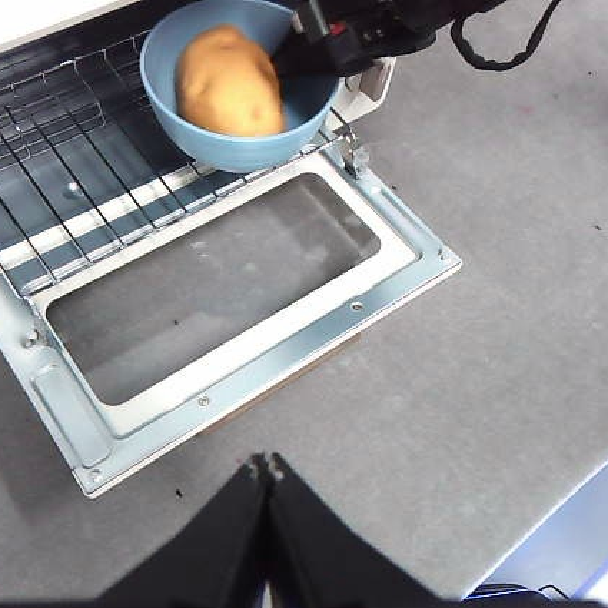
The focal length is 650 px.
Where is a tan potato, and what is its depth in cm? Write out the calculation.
Location: (228, 86)
Opposite edges: (178, 87), (274, 76)
Size in the image = √((274 − 178)² + (87 − 76)²) = 97 px
True size ≈ 5.8 cm
Depth = focal length × true size ÷ size in the image = 650 × 5.8 ÷ 97 = 38.9 cm
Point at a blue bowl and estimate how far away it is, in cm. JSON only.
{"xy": [199, 146], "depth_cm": 38.8}
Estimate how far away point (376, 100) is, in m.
0.530
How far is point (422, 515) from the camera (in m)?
0.412
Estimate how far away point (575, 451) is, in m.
0.438
